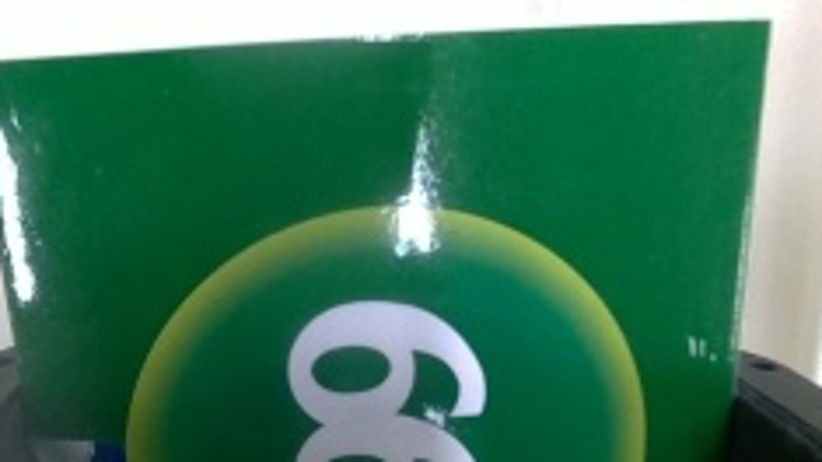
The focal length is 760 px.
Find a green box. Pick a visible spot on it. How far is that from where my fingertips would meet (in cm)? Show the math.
Where the fingertips would meet: at (359, 376), depth ≈ 11.2 cm
Green box: at (365, 264), depth ≈ 7.2 cm
Ahead = object depth - fingertip depth = 7.2 - 11.2 = -4.0 cm
Right of the fingertips ≈ -0.3 cm
Down from the fingertips ≈ -1.3 cm
Distance = √(ahead² + right² + down²) = √((-4.0)² + (-0.3)² + (-1.3)²) = 4.2 cm
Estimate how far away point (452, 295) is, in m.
0.072
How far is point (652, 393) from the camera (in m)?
0.076
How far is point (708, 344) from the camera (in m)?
0.075
